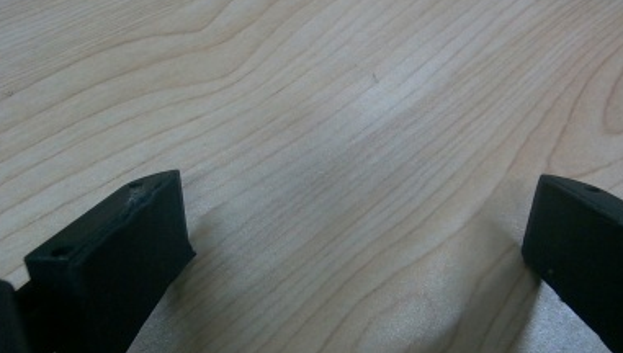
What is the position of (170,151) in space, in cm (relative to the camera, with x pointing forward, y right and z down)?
(11.1, -4.3, -0.8)

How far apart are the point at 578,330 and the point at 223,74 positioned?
12.8 centimetres

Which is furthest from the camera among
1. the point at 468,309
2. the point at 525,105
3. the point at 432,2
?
the point at 432,2

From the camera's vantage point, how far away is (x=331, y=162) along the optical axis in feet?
0.354

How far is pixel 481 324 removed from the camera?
0.288 ft

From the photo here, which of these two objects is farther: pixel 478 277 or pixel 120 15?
pixel 120 15

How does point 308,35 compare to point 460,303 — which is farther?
point 308,35

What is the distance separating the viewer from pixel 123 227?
0.065 m

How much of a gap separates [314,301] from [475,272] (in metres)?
0.043

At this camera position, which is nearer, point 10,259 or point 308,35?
point 10,259

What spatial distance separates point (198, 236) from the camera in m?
0.099

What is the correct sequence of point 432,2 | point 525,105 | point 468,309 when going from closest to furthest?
1. point 468,309
2. point 525,105
3. point 432,2

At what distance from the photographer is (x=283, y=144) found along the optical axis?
0.111 meters

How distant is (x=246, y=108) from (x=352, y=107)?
0.035 m

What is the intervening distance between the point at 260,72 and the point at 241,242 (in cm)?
5.9

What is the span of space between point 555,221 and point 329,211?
5.5 cm

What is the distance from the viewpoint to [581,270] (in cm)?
7.1

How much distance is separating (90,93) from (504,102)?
0.139 metres

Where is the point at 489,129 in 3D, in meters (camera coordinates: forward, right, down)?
(0.111, 0.057, -0.015)

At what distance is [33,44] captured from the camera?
13.1cm

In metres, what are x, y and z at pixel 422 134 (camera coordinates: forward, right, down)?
(0.111, 0.035, -0.013)

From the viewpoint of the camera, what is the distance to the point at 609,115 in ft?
0.369

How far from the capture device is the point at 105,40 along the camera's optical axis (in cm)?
13.1
